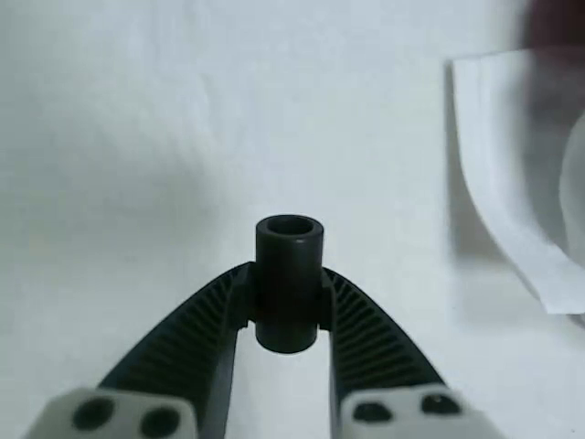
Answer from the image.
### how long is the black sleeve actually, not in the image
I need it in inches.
About 1.7 inches

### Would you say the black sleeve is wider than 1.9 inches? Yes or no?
No

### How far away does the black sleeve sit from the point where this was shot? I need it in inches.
About 4.7 inches

